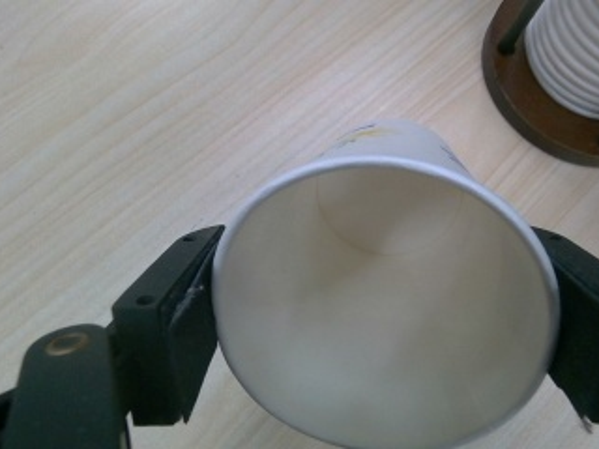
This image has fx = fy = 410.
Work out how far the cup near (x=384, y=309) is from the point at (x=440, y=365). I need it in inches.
1.0
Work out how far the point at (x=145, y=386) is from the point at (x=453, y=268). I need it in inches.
3.3
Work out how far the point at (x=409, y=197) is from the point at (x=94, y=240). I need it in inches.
5.4
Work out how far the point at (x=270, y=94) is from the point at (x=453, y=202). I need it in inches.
4.3
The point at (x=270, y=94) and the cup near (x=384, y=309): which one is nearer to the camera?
cup near (x=384, y=309)
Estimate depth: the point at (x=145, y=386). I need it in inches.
2.7
